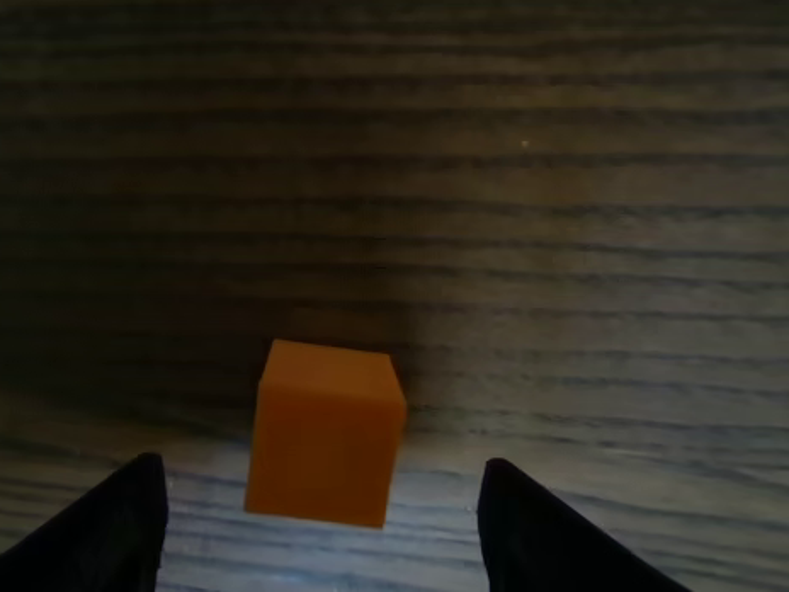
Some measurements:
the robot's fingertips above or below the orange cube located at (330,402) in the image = Below.
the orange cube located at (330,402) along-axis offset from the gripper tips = 0.006 metres.
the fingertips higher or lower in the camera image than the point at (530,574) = Higher.
